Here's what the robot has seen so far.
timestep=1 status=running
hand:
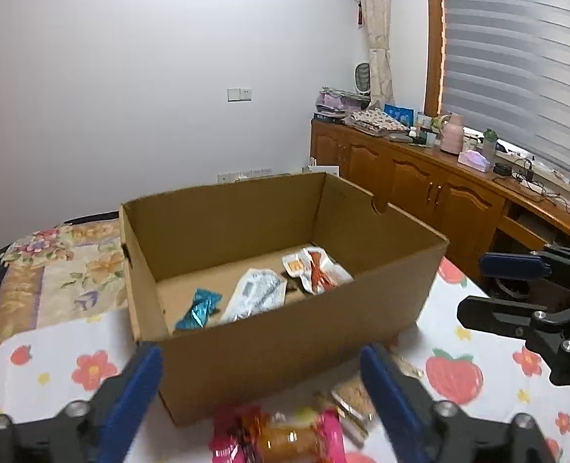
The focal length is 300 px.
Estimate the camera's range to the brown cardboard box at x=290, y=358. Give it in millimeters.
233
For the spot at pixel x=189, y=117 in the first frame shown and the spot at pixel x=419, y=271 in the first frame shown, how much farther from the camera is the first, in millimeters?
1548
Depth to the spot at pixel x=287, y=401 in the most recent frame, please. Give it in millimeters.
250
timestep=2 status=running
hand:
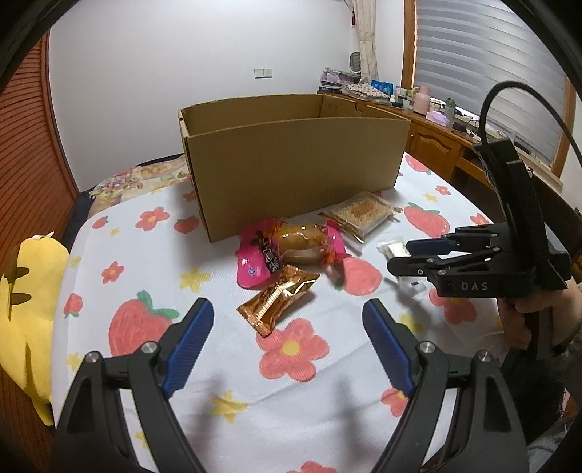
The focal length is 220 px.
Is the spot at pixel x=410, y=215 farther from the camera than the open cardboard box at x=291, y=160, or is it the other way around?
spot at pixel x=410, y=215
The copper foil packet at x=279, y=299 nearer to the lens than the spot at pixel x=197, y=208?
yes
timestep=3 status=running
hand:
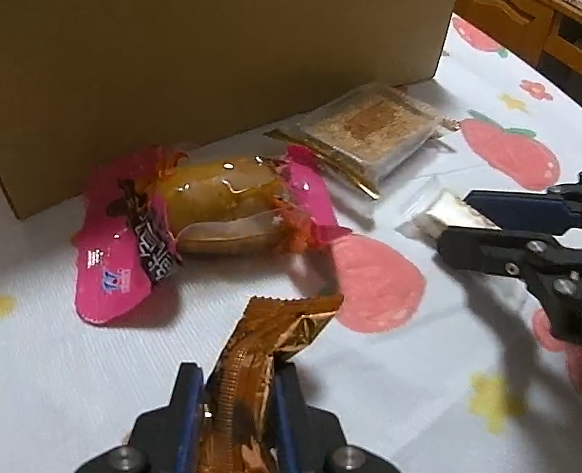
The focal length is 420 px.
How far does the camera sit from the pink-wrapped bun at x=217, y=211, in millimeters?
147
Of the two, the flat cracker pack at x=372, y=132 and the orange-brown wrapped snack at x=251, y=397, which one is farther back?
flat cracker pack
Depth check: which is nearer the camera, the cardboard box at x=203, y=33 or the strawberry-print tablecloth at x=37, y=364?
strawberry-print tablecloth
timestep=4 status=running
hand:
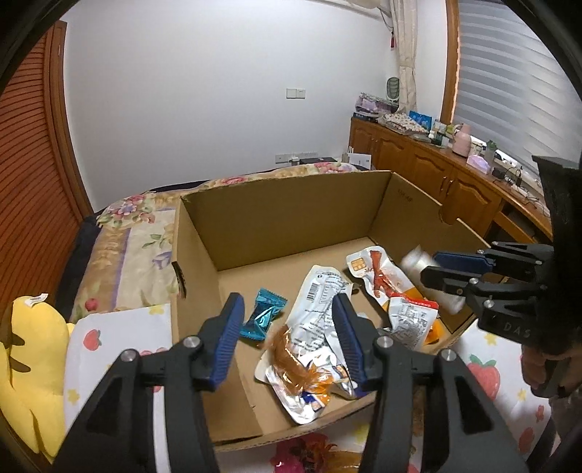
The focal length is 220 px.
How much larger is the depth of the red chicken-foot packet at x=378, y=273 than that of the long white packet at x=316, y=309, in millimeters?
45
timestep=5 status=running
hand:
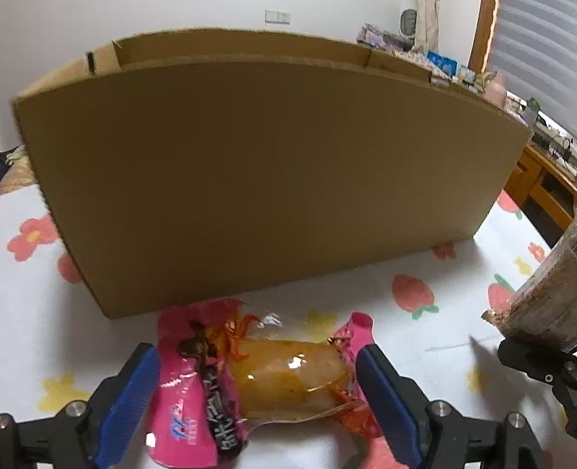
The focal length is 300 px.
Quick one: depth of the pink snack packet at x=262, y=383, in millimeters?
95
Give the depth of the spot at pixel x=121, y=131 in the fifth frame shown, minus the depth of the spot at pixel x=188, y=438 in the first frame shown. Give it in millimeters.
-130
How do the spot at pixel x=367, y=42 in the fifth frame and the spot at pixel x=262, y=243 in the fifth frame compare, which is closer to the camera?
spot at pixel x=262, y=243 in the fifth frame
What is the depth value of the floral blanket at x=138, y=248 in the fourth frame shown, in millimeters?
685
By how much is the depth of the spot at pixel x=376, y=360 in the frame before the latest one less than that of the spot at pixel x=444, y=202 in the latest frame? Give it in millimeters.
111
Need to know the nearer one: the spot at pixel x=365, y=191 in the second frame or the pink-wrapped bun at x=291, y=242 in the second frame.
pink-wrapped bun at x=291, y=242 in the second frame
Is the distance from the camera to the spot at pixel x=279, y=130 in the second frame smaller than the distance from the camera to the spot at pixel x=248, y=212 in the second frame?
yes
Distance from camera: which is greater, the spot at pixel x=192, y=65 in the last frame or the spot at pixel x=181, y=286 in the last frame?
spot at pixel x=181, y=286 in the last frame
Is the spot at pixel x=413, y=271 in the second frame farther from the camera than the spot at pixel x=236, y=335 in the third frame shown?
yes
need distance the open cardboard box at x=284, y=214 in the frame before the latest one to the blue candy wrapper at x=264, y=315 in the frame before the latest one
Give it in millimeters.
128
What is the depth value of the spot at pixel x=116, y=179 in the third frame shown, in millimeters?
183
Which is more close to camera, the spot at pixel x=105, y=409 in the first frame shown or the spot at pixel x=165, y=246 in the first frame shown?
spot at pixel x=105, y=409 in the first frame shown
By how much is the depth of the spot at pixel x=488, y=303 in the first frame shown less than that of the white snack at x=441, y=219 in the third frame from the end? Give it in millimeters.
53
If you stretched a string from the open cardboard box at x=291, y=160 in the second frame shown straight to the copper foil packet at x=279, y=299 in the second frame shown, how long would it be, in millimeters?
137
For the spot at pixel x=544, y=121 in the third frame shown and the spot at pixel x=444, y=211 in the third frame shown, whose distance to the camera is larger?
spot at pixel x=544, y=121 in the third frame shown
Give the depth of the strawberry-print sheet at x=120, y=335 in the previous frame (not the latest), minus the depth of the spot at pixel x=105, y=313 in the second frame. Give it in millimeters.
45
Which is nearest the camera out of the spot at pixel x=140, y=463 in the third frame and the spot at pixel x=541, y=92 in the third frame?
spot at pixel x=140, y=463 in the third frame
